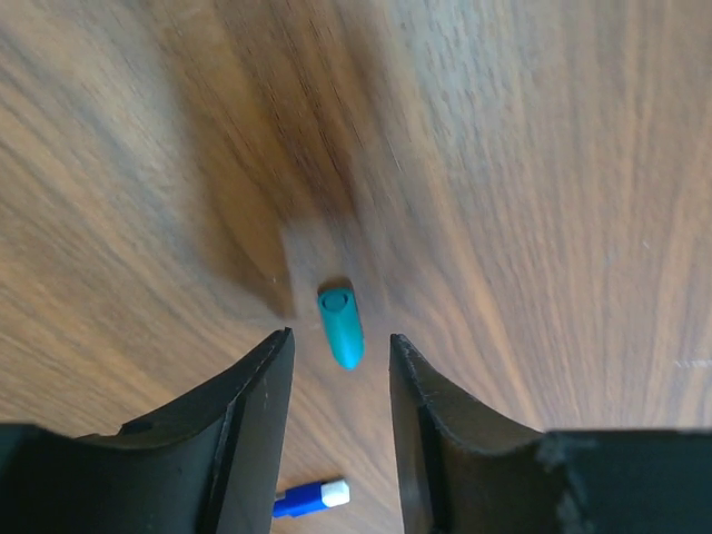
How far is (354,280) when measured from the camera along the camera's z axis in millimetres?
148

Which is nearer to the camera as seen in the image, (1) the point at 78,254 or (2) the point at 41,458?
(2) the point at 41,458

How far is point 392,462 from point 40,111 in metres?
0.23

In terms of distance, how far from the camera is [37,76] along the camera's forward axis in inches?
3.75

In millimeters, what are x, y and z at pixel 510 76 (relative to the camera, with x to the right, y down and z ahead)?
(37, -49, 109)

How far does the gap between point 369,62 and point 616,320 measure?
152mm

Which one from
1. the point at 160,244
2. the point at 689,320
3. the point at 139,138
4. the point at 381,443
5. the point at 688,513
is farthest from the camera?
the point at 381,443

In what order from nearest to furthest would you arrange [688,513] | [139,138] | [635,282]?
[688,513] < [139,138] < [635,282]

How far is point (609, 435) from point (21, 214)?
0.465ft

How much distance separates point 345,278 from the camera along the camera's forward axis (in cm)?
14.7

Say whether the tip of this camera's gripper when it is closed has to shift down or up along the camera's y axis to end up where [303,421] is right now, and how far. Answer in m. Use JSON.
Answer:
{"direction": "down", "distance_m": 0.046}

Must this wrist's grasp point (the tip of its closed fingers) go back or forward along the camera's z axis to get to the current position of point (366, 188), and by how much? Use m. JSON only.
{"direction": "back", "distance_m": 0.023}

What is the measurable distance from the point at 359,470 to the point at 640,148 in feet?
0.68

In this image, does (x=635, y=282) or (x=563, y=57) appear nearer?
(x=563, y=57)

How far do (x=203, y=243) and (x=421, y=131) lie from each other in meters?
0.07

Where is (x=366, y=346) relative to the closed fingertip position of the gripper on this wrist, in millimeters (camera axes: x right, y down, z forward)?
(10, 6, 25)

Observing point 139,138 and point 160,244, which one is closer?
point 139,138

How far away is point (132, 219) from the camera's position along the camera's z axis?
122 mm

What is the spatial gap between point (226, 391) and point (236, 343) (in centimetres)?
7.2

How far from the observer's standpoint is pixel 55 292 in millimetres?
135

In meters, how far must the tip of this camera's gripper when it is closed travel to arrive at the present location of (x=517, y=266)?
0.07

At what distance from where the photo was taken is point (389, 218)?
0.438 feet

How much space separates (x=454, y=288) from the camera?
0.16 metres

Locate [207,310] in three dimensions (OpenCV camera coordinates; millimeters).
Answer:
(-53, 14, 148)

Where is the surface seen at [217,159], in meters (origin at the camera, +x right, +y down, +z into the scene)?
(-0.038, -0.029, 0.114)

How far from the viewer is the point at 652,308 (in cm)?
18.2

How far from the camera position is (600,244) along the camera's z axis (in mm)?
153
